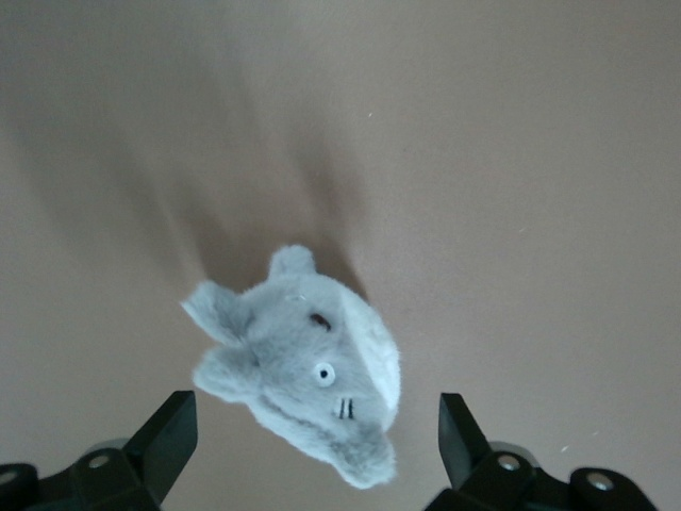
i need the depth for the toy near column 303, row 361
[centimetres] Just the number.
17.2
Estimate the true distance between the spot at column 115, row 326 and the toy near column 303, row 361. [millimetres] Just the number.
122
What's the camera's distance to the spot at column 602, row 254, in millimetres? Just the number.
253
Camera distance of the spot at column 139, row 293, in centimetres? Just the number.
22.3
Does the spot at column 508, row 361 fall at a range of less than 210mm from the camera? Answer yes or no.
no
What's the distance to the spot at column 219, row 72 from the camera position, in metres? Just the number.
0.198
